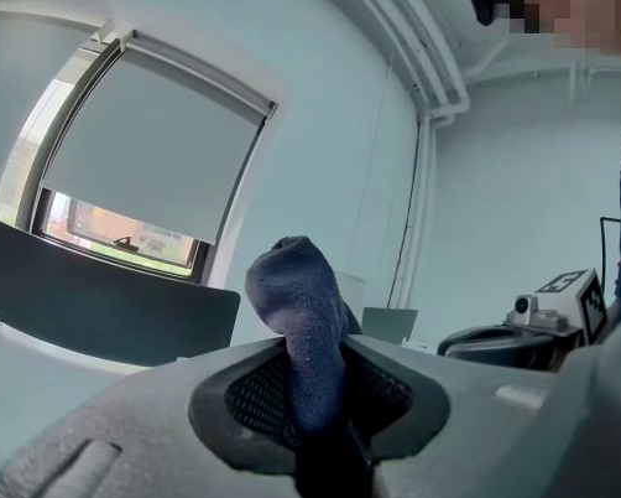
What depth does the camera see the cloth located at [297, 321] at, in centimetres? It's about 9.5cm away.
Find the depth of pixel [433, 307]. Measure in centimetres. 113.2cm.
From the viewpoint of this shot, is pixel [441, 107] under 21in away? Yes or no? No.
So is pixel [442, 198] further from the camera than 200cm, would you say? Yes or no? No.
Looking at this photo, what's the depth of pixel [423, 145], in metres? 1.215m, roughly.
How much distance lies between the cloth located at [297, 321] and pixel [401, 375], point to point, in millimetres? About 56mm, straight-line.
